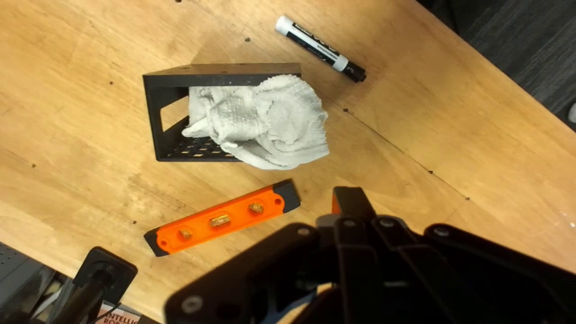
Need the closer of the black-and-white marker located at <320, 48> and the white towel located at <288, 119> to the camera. white towel
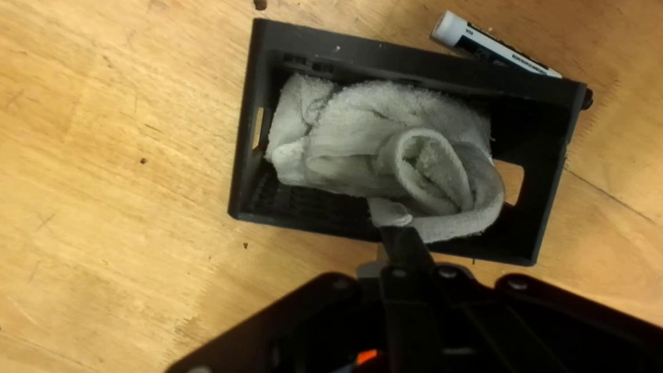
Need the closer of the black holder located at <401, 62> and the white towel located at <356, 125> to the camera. black holder
